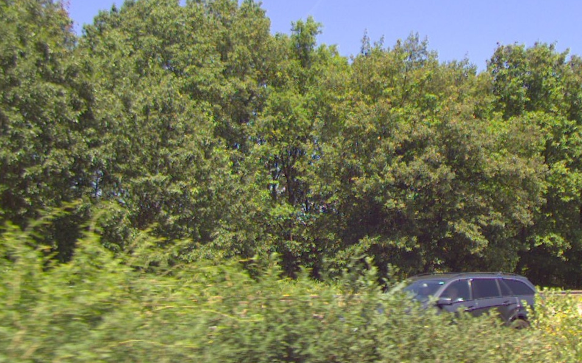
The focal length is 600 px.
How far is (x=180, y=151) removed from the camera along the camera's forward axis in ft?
95.1

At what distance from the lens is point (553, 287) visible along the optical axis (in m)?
7.13

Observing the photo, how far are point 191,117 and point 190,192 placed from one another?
216 inches

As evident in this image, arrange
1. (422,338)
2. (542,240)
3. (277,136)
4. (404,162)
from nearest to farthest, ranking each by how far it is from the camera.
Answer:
1. (422,338)
2. (404,162)
3. (277,136)
4. (542,240)

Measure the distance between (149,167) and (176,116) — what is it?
3.23 meters

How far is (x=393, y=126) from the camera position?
39276mm

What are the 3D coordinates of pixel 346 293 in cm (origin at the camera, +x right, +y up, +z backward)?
(44, -86, -470)

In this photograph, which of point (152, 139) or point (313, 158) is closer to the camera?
point (152, 139)

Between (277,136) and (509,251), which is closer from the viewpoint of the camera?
(509,251)

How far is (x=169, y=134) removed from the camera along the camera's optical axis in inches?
1156

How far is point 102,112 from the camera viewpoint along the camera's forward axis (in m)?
26.5

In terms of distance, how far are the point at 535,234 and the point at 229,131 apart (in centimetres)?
2423

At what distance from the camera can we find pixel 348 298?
4.75 meters

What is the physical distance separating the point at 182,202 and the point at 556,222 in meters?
37.4

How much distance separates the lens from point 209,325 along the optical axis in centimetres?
403

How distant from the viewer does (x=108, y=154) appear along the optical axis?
27.9 metres

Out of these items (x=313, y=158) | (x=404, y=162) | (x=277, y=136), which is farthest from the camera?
(x=277, y=136)

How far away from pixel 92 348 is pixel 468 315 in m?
2.75

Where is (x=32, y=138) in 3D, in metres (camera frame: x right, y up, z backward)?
(-9.53, 1.47, -23.15)

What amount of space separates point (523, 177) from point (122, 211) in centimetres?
2852

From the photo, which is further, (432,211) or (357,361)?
(432,211)

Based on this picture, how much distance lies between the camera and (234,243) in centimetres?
3676

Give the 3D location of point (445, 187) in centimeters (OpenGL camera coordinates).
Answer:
(1067, -38, -4123)
